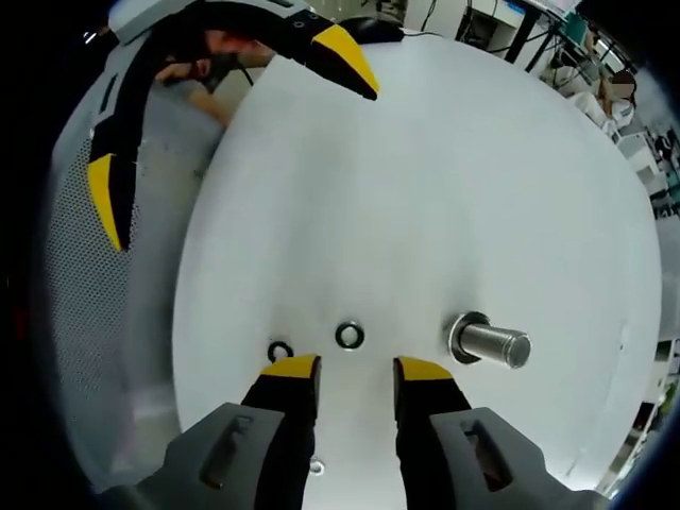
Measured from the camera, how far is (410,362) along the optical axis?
0.301 ft

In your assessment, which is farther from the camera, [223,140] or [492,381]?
[223,140]

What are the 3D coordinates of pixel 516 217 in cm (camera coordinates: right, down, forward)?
(14.8, -3.8, 15.5)

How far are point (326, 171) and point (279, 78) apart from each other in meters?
0.159

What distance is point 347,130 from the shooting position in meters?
0.171

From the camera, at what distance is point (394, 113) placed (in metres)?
0.174

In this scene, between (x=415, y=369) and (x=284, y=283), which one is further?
(x=284, y=283)

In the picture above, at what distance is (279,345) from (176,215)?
151mm

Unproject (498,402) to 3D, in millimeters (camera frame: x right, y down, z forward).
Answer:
(127, 120, 129)

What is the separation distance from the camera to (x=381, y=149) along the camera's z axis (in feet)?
0.548

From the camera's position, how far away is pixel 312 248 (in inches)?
6.08

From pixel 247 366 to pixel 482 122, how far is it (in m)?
0.312

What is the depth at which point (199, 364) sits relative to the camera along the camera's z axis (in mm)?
142

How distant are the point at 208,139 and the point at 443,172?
223mm

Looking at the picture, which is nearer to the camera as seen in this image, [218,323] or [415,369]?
[415,369]

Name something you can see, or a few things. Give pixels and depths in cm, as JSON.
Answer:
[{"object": "large bolt", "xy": [489, 341], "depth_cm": 9.5}]

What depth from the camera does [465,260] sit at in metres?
0.150

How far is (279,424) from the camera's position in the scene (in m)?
0.053
